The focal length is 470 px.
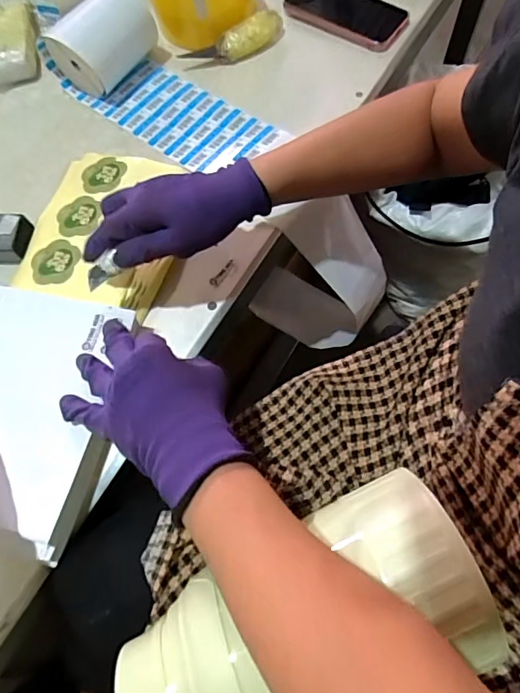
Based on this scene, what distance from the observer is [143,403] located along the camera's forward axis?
0.340 meters

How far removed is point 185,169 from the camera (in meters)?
0.538

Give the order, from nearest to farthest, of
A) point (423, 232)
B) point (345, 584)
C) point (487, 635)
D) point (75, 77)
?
point (345, 584), point (487, 635), point (75, 77), point (423, 232)

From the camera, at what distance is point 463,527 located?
0.354 m

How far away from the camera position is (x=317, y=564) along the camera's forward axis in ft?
0.884

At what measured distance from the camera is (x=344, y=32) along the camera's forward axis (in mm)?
584

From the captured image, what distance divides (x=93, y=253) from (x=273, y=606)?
0.321m

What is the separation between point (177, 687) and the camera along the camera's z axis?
0.337 metres

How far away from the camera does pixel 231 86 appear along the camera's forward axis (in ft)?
1.886

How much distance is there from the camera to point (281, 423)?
1.491 ft

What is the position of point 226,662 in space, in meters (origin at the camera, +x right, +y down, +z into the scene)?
(-0.021, 0.209, 0.333)

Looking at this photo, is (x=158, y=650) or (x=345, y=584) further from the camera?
(x=158, y=650)

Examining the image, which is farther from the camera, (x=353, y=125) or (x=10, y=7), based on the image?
(x=10, y=7)

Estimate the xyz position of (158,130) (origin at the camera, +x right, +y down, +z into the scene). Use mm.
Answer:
(-125, -269, 563)

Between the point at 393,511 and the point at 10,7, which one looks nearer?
the point at 393,511

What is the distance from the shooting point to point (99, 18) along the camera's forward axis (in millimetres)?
520

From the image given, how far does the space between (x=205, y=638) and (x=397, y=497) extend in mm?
166

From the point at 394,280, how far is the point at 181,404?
2.044ft

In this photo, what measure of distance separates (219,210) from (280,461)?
22.6 centimetres

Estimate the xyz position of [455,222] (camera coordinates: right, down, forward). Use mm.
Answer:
(292, -186, 670)

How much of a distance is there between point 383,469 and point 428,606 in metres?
0.124

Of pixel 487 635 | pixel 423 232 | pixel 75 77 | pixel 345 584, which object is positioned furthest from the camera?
pixel 423 232

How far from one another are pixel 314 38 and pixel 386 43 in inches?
3.78
